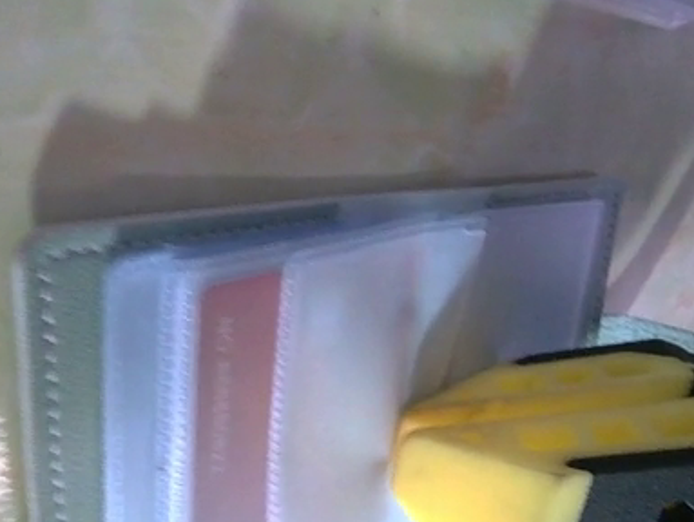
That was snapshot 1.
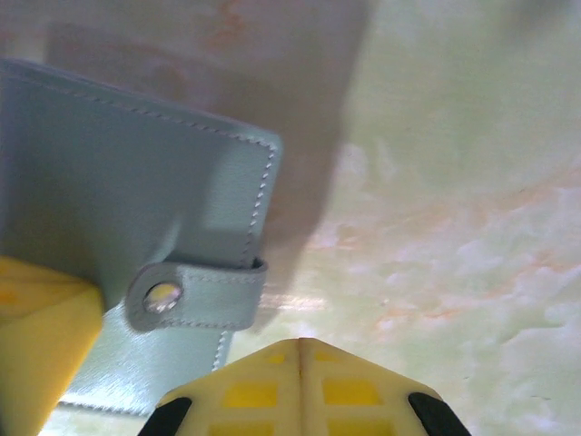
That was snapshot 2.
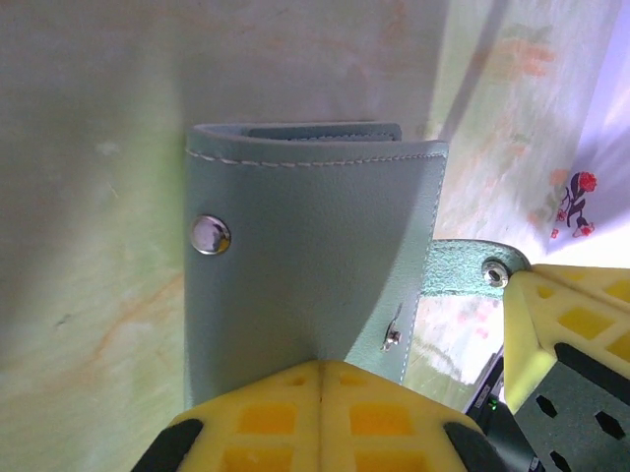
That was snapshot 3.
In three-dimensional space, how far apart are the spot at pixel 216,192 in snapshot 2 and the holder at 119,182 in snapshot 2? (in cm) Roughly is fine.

3

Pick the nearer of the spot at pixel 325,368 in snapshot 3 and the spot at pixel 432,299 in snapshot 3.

spot at pixel 325,368 in snapshot 3

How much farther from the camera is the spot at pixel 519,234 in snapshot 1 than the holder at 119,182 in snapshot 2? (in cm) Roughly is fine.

7

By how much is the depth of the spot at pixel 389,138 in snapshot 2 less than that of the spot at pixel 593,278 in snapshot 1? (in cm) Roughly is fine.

7

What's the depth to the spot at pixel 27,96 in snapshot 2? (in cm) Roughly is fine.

9

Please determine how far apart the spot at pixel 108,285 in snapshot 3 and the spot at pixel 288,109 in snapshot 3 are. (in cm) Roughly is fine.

5

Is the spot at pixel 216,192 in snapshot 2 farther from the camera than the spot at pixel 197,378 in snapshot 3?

yes

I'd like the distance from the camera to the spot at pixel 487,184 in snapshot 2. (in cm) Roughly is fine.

13

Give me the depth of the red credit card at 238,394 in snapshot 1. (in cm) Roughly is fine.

12

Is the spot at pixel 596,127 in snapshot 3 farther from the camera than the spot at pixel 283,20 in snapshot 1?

yes

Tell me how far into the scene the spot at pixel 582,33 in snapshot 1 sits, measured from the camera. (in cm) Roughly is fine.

17

